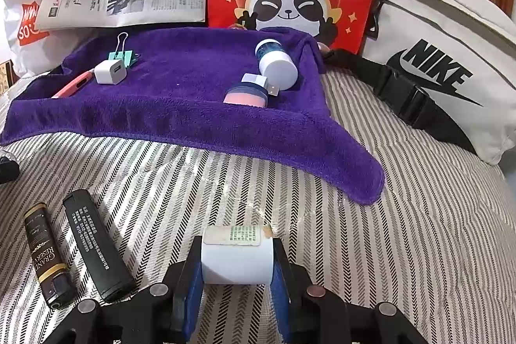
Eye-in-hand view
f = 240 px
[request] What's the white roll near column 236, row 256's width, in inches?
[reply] The white roll near column 236, row 256: about 1.2 inches.
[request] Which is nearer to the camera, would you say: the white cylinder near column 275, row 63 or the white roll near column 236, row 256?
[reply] The white roll is in front.
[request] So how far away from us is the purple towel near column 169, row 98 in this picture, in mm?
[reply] Roughly 153 millimetres.
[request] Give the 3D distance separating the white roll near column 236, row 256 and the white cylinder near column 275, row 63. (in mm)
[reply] Around 187 millimetres, point to point.
